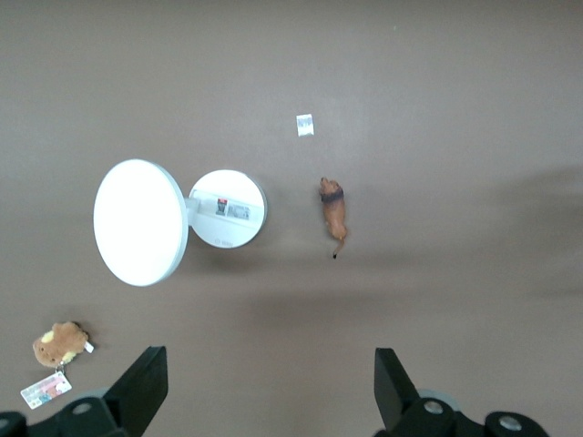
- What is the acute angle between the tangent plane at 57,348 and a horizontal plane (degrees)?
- 13 deg
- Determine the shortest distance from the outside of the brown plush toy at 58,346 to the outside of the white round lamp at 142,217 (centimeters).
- 24.9 cm
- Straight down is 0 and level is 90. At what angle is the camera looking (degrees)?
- 7 deg
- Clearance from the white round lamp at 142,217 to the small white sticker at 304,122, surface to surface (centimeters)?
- 10.0 cm
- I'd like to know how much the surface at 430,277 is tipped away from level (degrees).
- 0 deg
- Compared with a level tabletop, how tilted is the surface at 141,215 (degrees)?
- 21 deg
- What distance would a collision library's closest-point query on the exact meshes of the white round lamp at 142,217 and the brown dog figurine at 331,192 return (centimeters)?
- 8.2 cm
